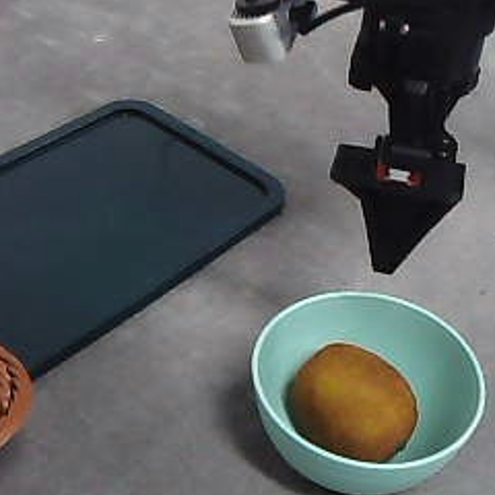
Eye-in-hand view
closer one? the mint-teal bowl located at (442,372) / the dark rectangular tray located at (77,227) the mint-teal bowl
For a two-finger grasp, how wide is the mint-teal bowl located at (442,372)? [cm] 11.7 centimeters
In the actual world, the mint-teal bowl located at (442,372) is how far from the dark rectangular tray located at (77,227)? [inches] 10.1 inches
